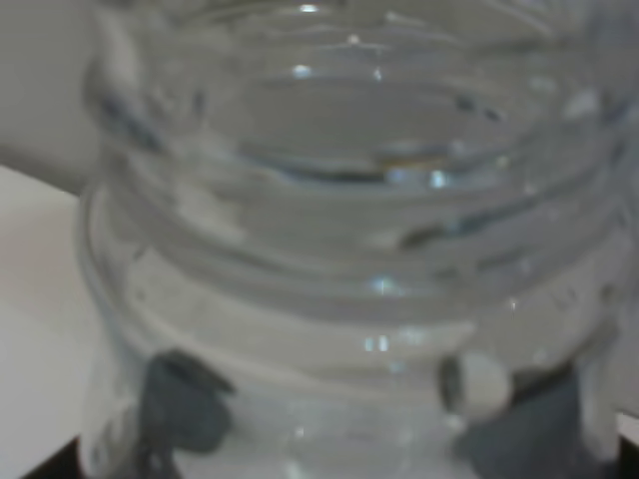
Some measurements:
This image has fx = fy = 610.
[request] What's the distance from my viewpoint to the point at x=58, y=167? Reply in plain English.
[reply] Somewhere near 44.9 cm.
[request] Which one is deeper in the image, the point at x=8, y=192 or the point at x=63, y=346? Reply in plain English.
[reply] The point at x=8, y=192, by depth.
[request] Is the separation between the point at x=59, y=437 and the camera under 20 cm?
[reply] no
